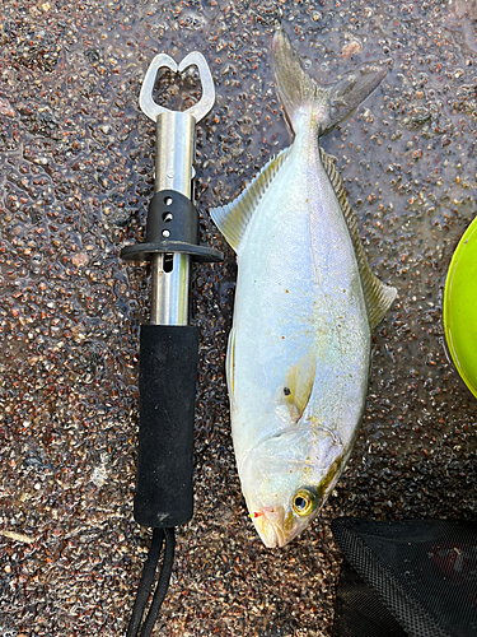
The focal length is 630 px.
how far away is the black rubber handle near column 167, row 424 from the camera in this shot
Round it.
12 inches.

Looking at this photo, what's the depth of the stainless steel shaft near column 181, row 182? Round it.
13 inches.

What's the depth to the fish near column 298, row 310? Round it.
13 inches.

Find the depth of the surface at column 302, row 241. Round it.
13 inches.

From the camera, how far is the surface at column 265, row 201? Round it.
13 inches.

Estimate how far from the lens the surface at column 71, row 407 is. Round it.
14 inches.

